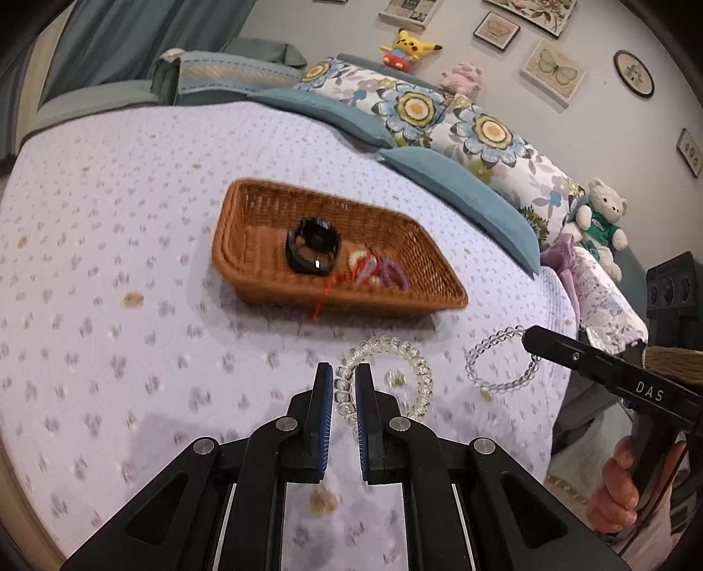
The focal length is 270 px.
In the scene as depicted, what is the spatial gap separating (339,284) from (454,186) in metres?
0.71

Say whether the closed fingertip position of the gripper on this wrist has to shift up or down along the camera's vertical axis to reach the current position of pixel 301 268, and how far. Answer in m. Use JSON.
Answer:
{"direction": "up", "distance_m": 0.069}

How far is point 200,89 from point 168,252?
3.199 feet

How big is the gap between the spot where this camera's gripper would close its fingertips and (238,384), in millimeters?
107

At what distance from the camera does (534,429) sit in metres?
0.27

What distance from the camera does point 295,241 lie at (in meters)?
0.29

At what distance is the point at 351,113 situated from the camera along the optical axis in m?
0.78

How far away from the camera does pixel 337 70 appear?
3.075 feet

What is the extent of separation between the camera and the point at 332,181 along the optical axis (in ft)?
1.82

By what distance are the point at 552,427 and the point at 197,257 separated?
55.0 centimetres

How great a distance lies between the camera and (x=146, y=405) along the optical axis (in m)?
0.14

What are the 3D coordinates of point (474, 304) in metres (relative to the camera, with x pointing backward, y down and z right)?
(-0.433, 0.007, 0.223)

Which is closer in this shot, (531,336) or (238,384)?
(531,336)

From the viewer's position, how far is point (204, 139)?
1.610ft

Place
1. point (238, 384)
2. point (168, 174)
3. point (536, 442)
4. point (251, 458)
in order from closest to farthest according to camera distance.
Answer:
point (251, 458) < point (238, 384) < point (536, 442) < point (168, 174)

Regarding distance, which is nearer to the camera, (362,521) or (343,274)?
(362,521)

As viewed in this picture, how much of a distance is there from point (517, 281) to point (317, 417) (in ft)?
2.37

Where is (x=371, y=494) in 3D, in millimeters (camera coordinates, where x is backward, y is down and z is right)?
(-165, 146, 19)

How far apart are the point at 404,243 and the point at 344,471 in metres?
0.34

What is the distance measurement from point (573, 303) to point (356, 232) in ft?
2.11

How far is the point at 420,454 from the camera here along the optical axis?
6.4 cm

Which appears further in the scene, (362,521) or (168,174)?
(168,174)

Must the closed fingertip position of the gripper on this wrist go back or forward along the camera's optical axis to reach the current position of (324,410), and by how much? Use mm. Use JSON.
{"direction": "back", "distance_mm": 43}

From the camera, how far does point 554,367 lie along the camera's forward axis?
17.61 inches

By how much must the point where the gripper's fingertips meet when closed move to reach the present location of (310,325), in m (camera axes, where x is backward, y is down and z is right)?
(-0.137, -0.010, -0.035)

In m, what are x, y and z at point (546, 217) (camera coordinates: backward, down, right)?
(-0.774, -0.311, 0.747)

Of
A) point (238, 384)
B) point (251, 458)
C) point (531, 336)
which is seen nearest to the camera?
point (251, 458)
